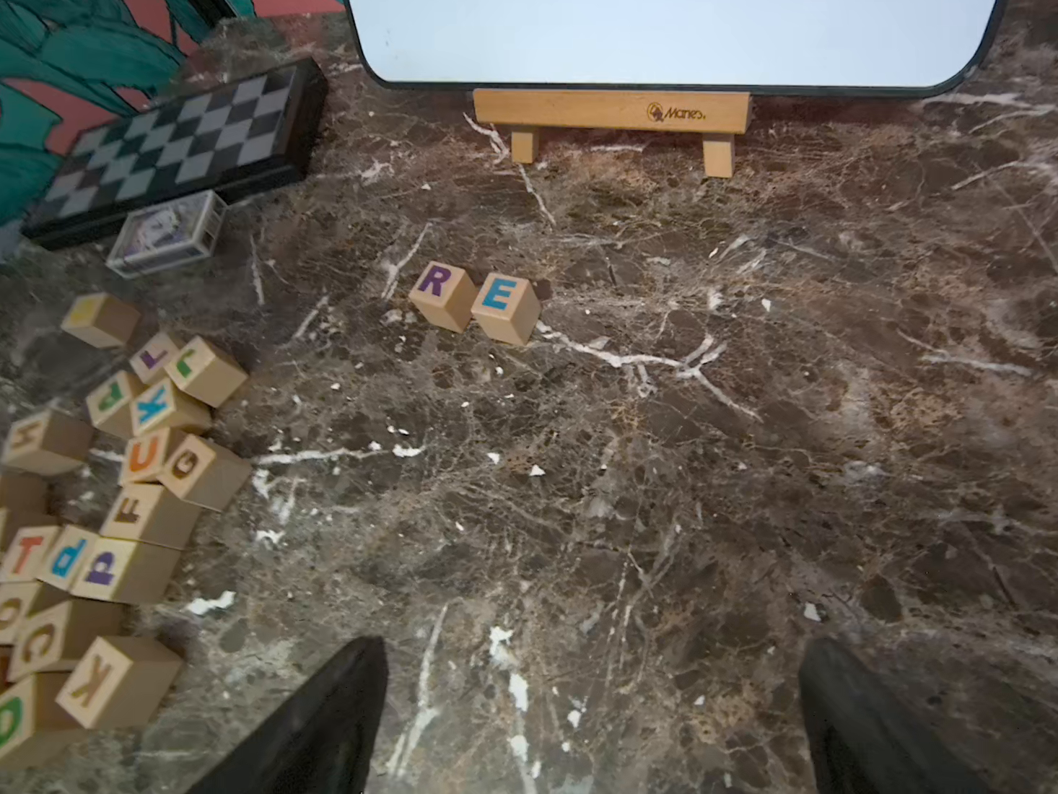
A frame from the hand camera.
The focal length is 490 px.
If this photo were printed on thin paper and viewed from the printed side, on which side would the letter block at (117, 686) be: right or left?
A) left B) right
A) left
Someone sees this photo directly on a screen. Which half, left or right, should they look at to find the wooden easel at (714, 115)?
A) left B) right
B) right
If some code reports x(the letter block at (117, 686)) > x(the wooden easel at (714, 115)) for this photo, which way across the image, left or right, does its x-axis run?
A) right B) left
B) left
